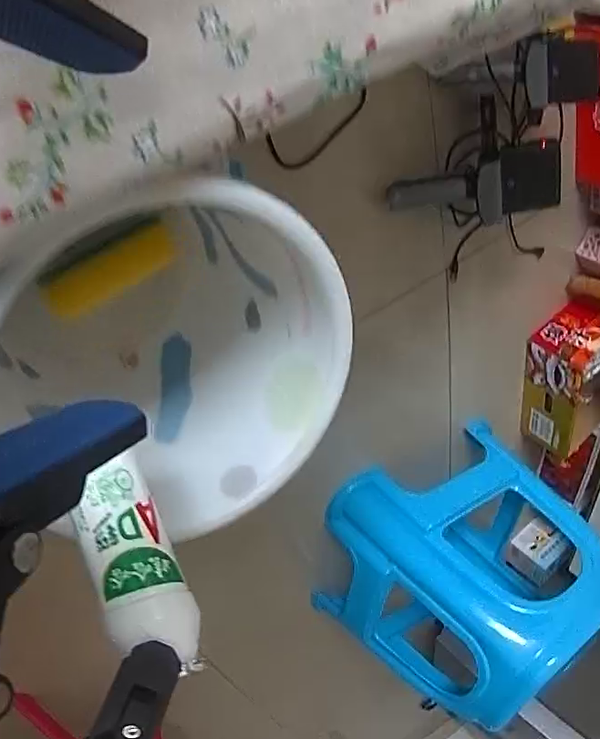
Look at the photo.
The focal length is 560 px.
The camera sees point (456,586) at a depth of 0.78 metres.
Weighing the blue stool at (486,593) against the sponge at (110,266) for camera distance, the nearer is the sponge.
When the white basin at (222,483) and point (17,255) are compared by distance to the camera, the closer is point (17,255).
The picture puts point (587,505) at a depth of 1.27 metres.
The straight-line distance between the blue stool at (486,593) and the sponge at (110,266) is 0.70 metres.
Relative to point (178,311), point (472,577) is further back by 0.37 metres.
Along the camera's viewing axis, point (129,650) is 0.19 metres out.
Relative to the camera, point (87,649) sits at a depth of 0.81 metres.
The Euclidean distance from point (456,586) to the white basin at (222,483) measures 0.61 metres.
